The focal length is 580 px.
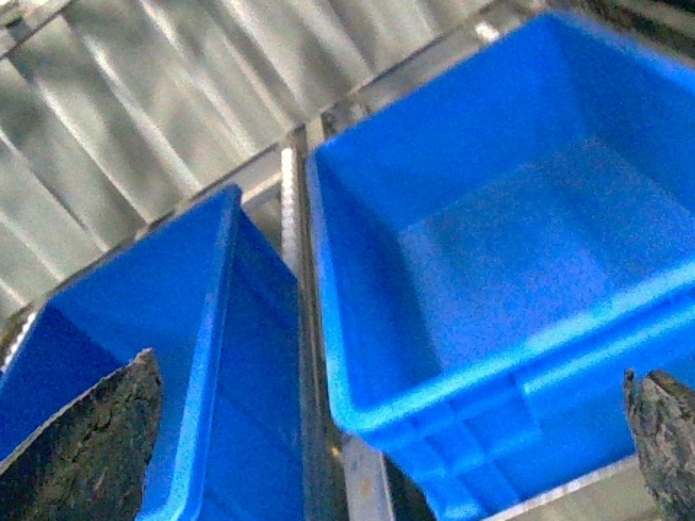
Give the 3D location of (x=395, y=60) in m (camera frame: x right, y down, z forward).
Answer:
(0.105, -0.440, 1.264)

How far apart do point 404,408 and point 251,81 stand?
3.524 feet

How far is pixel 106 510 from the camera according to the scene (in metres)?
0.08

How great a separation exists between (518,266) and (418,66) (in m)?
0.71

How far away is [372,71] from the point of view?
1272 mm

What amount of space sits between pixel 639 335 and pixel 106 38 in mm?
1222

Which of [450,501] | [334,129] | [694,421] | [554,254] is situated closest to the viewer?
[694,421]

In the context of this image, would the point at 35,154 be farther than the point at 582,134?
Yes

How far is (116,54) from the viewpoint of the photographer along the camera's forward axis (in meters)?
1.23

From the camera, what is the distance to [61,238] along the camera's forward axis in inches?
55.28

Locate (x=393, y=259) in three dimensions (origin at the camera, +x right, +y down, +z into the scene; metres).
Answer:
(0.060, -0.002, 0.747)

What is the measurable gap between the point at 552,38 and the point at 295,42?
2.303 ft

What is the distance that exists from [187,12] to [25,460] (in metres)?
1.28

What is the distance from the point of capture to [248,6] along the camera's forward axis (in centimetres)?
119.9

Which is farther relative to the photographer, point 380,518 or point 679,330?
point 380,518

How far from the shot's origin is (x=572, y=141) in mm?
727

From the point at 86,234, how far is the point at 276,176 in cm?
52.0

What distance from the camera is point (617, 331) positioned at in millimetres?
328

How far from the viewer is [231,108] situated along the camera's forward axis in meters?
1.29

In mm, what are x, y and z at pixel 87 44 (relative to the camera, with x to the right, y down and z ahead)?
(-550, -458, 1209)

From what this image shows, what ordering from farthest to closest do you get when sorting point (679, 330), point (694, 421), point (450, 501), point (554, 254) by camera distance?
1. point (554, 254)
2. point (450, 501)
3. point (679, 330)
4. point (694, 421)

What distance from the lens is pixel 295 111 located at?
1.30m

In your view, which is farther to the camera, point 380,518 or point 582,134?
point 582,134
